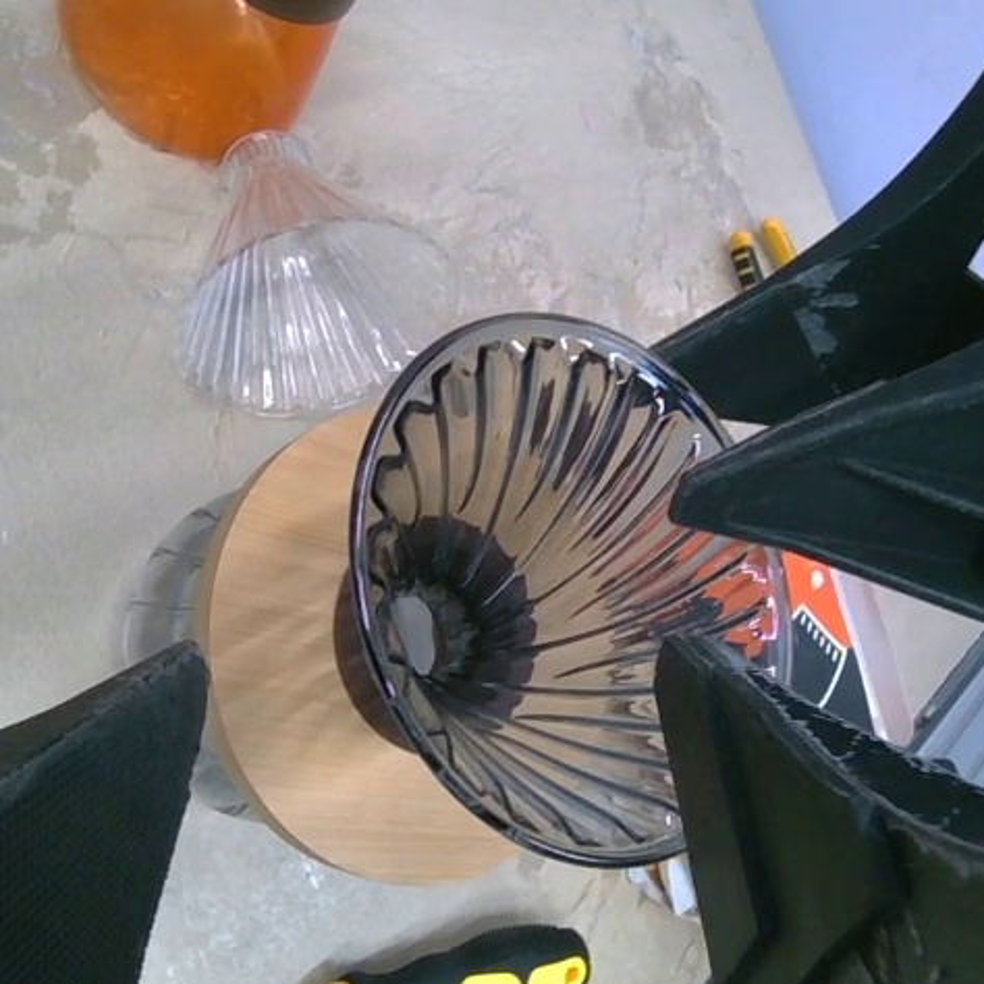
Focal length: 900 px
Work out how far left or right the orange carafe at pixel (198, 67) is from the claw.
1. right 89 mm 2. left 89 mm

2.

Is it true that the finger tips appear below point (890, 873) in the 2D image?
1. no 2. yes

1.

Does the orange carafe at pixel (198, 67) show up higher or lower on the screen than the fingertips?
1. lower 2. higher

2.

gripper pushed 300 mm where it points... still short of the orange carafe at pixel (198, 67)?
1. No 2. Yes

1.

